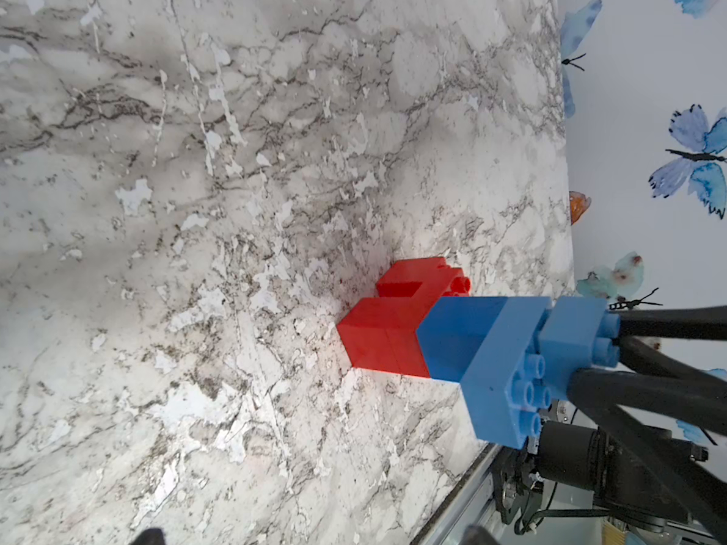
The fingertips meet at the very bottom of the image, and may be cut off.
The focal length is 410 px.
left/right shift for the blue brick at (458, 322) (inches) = 3 right
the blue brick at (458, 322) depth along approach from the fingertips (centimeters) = 12
